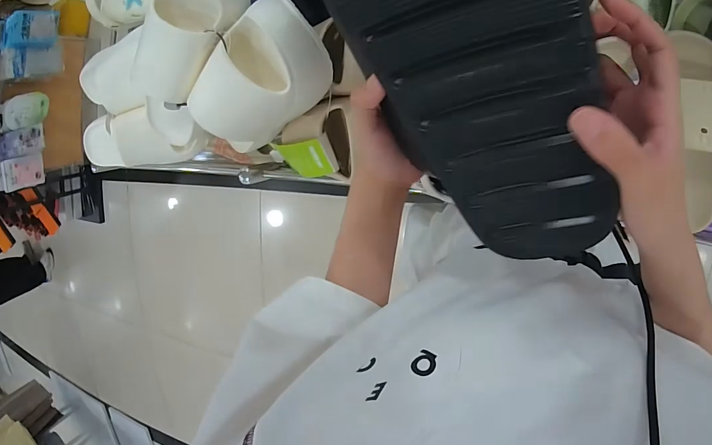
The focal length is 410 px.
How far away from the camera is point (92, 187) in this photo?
1783 mm

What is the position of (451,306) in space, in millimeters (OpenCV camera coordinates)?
(59, 52, 245)

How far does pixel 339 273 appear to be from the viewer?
13.84 inches

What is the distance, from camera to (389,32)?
6.49 inches

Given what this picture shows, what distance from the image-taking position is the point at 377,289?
35.5cm

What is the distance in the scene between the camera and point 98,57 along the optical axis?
0.51 meters

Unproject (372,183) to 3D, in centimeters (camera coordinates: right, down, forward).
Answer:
(1.3, -3.2, 33.2)

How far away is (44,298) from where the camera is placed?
2339 mm

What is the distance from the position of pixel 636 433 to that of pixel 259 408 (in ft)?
0.66

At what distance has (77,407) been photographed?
2276 mm

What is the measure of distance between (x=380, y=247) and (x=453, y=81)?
0.20 meters

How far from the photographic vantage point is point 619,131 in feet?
0.46

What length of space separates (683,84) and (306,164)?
1.439 ft

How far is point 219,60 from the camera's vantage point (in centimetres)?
35.7

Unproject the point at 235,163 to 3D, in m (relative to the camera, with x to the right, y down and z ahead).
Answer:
(-0.199, -0.099, 0.649)
